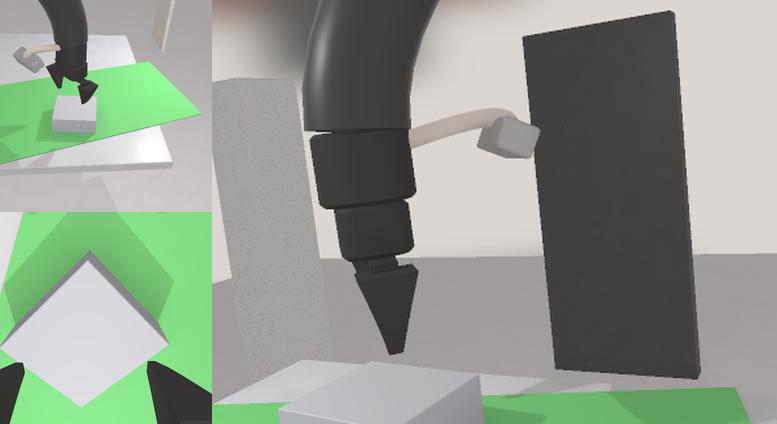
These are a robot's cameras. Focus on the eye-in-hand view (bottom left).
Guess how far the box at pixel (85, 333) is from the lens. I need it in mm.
Roughly 192 mm.
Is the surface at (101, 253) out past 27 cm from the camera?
No.
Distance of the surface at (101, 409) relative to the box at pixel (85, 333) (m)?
Roughly 0.15 m.
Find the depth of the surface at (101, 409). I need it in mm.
Roughly 294 mm.
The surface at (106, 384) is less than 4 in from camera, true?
No.
